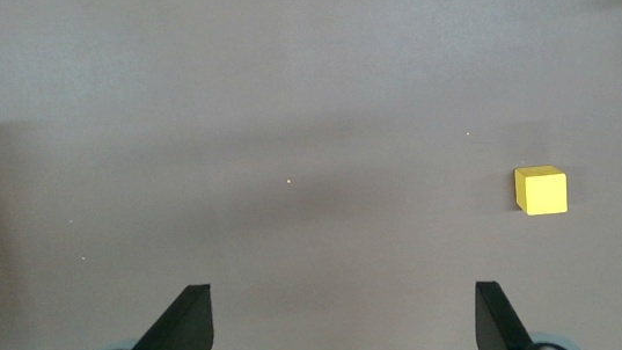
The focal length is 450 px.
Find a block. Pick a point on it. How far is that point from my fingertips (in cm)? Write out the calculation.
Where the fingertips would meet: pixel (344, 291), depth ≈ 16.4 cm
Block: pixel (541, 189), depth ≈ 54.9 cm
Ahead = object depth - fingertip depth = 54.9 - 16.4 = 38.5 cm
Right of the fingertips ≈ 21.7 cm
Down from the fingertips ≈ 1.6 cm
Straight-line distance = sqrt(ahead^2 + right^2 + down^2) = sqrt(38.5^2 + 21.7^2 + 1.6^2) = 44.2 cm
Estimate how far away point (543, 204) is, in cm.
55.1
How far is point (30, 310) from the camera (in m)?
0.642
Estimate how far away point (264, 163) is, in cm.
60.4
